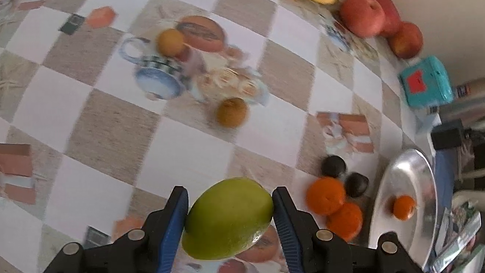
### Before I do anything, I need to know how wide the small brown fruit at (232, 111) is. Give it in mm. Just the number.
26

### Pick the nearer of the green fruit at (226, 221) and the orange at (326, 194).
green fruit

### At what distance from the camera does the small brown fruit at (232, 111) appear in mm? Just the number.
181

